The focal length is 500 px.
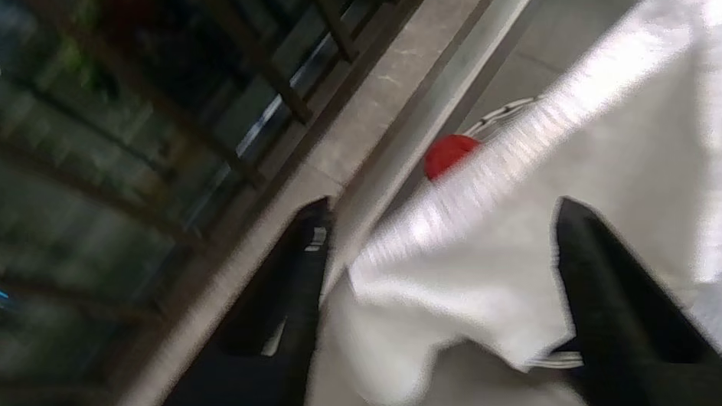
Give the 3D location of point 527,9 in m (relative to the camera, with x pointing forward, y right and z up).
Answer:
(1.142, 0.386, 0.445)

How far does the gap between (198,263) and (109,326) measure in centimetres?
16.0

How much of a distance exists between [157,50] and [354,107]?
34.5 centimetres

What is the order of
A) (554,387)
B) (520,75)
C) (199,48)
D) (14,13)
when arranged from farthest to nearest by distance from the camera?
(520,75) > (554,387) > (199,48) > (14,13)

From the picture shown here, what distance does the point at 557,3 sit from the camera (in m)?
1.186

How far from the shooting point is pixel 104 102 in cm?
62.6

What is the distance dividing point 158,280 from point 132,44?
0.366 metres

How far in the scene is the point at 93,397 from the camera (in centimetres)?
77.3

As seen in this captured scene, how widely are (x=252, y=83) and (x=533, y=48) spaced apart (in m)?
0.709

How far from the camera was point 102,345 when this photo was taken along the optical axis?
30.64 inches

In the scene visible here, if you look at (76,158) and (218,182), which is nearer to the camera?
(76,158)

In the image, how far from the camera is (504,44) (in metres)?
1.132

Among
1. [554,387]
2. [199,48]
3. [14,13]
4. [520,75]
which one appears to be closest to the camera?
[14,13]

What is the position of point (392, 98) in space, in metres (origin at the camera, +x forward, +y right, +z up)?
(0.880, 0.056, 0.182)

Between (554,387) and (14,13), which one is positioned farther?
(554,387)

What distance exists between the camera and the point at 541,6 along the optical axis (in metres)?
1.189

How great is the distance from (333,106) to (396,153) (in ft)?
0.534

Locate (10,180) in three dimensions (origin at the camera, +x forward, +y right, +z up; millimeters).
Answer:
(578, -385, 24)

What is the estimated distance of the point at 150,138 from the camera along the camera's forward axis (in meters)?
0.701

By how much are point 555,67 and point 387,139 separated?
0.506 metres

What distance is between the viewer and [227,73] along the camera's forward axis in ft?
2.431

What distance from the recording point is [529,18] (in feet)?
3.830

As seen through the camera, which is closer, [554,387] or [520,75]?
[554,387]
